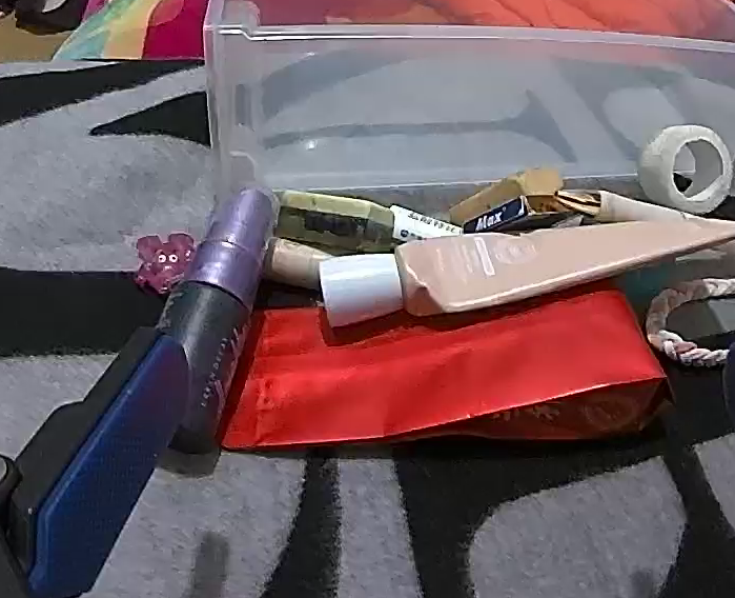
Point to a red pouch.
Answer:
(448, 366)

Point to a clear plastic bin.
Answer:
(490,45)

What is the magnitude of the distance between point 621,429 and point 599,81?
140 mm

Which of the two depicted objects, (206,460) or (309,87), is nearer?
(206,460)

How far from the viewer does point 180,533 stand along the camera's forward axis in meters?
0.16

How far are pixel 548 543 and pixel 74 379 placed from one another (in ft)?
0.48

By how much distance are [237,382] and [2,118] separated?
196 mm

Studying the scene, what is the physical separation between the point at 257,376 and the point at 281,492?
3.9cm

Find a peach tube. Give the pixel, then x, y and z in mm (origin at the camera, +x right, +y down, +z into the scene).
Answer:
(522, 266), at (47, -9, 194)

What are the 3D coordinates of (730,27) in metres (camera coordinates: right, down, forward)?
(0.184, -0.132, 0.270)

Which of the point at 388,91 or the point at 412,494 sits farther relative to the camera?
the point at 388,91

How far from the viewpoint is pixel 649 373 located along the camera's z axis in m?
0.17

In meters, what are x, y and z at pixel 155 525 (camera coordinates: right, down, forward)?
(-0.057, 0.063, 0.161)

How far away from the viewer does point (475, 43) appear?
214 mm

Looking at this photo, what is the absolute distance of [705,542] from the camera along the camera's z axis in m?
0.16

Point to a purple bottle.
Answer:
[217,293]

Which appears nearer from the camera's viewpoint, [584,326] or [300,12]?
[584,326]

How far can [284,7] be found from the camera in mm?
339

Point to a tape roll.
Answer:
(687, 166)

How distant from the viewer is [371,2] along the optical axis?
34.3 cm

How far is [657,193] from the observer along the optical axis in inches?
9.81

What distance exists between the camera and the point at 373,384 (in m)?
0.18
